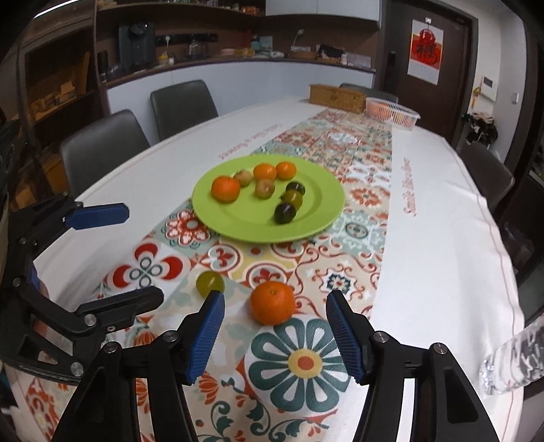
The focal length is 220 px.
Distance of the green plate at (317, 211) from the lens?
280mm
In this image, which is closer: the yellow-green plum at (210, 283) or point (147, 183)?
the yellow-green plum at (210, 283)
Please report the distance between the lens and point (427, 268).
224mm
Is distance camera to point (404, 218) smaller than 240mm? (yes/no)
no
